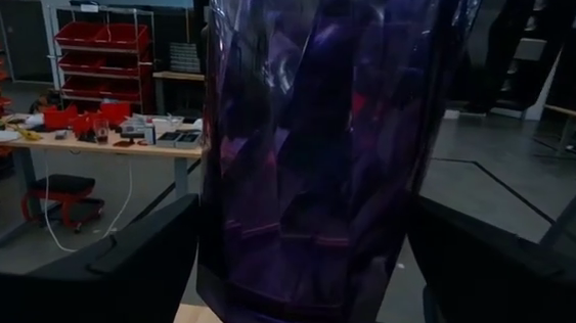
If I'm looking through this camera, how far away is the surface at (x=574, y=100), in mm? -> 4540 mm
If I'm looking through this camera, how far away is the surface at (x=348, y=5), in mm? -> 74 mm
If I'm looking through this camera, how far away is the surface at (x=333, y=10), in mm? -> 75 mm
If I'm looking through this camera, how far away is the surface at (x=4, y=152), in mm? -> 3098 mm
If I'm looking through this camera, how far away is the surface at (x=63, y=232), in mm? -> 2525 mm
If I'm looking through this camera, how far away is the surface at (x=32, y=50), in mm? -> 5136 mm
